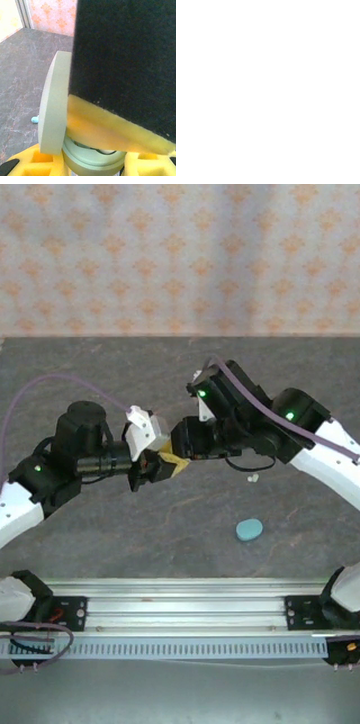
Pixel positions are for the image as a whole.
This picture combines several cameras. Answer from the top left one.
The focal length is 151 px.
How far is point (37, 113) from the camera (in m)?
0.414
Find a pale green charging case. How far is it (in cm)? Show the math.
Pixel: (90, 158)
Edge pixels: (63, 152), (120, 169)
Apparent size = √((120 - 63)² + (169 - 152)²) = 59 px
Actual size ≈ 3.1 cm
Distance = focal length · actual size / apparent size = 151 · 3.1 / 59 = 7.9 cm
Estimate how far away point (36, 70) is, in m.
0.539
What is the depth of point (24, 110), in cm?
42.0
